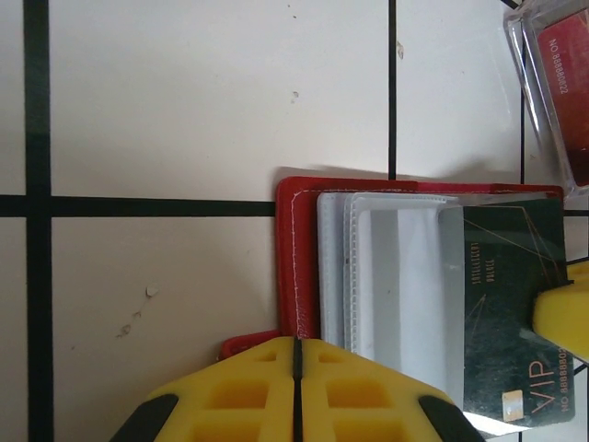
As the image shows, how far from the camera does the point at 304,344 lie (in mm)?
85

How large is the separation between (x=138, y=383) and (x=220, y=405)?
0.85 inches

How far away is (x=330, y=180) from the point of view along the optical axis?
0.345 feet

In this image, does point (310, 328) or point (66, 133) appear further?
point (310, 328)

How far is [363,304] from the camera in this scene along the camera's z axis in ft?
0.327

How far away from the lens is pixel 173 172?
0.268 ft

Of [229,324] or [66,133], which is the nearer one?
[66,133]

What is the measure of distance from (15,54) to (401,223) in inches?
3.87

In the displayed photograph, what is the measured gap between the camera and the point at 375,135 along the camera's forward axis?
0.119 m

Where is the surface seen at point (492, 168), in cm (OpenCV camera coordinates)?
(9.1, -2.5, 16.4)

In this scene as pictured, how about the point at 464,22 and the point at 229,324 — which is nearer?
the point at 229,324

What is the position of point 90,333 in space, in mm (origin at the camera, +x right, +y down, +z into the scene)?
(-41, 22, 72)

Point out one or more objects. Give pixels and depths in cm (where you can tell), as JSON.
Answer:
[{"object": "dark VIP credit card", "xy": [511, 304], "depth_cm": 13.3}, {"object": "card holder", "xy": [296, 267], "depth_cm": 9.7}, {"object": "tiled table", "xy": [184, 110], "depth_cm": 8.3}, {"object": "red card", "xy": [572, 110], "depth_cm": 18.0}, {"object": "clear plastic box", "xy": [520, 55]}]

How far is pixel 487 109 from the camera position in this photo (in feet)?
0.527

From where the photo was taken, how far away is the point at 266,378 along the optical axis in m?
0.070

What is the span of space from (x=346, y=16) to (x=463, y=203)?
74 mm

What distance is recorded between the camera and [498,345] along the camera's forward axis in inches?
5.20

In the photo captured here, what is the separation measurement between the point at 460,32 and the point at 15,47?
0.499 feet
